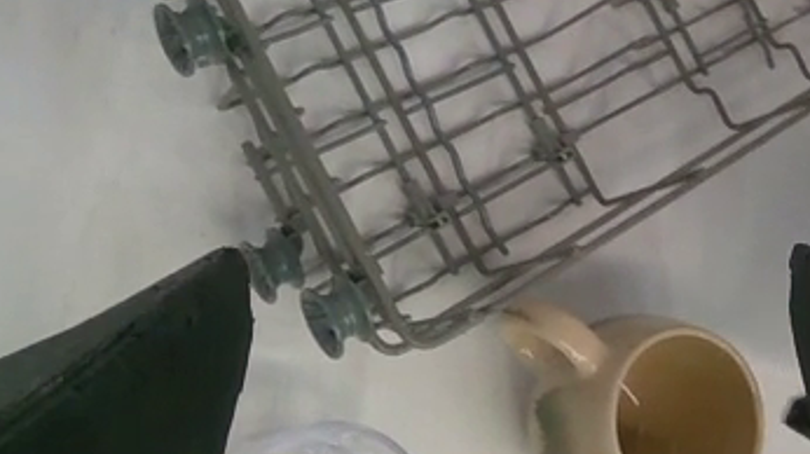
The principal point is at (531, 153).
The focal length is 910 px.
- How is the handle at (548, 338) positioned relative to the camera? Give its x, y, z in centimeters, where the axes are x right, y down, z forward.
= 0.8, 8.1, 40.2
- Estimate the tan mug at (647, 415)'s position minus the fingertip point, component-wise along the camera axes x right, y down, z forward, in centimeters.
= 6.1, 11.4, 31.2
